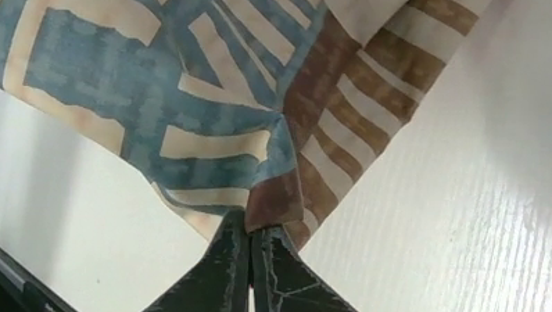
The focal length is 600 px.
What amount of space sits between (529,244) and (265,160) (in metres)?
0.14

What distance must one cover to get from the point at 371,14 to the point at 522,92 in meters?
0.08

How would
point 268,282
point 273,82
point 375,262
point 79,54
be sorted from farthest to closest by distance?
point 375,262 → point 273,82 → point 79,54 → point 268,282

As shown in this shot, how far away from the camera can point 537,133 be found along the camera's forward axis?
22.9 centimetres

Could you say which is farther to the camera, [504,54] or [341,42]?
[504,54]

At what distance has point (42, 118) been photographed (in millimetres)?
540

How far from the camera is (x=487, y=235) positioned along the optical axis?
241 mm

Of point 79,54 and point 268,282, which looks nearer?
point 268,282

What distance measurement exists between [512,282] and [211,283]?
0.566ft

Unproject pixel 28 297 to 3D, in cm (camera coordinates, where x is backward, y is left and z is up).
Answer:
(-51.3, 21.5, -12.3)

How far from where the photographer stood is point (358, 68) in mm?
195

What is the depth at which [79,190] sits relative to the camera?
47.7 centimetres

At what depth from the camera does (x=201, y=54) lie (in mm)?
138

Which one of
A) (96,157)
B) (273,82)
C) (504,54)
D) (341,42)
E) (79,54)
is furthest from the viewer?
(96,157)

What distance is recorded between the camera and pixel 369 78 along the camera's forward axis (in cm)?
19.8

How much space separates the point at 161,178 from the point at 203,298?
0.05m

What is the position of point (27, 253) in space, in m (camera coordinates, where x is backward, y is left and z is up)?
(-0.534, 0.225, -0.088)

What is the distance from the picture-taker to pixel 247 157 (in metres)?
0.14

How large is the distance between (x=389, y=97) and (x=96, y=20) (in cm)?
10.9

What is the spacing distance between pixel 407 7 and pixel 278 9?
0.06 meters

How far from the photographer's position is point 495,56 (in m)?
0.24

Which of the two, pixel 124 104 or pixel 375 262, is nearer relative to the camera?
pixel 124 104

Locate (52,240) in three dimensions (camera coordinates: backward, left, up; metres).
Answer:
(-0.502, 0.190, -0.072)
